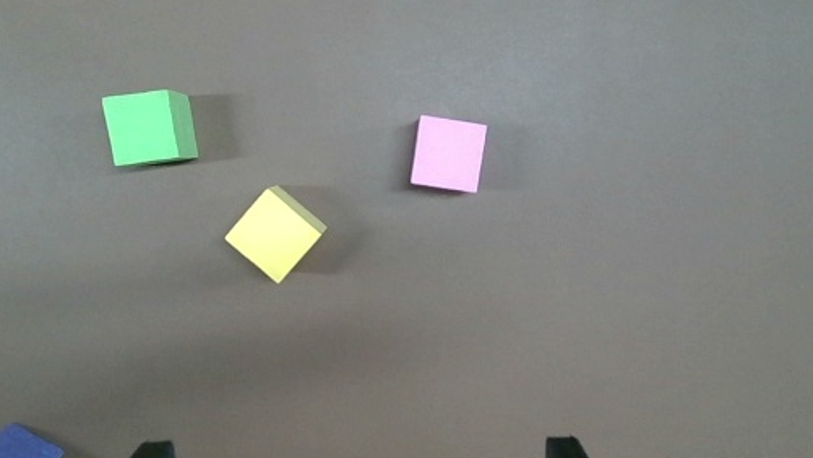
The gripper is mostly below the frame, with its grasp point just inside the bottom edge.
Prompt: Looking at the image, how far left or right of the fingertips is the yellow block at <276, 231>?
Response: 0.099 m to the left

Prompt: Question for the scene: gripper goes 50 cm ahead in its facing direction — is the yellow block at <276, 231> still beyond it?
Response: No

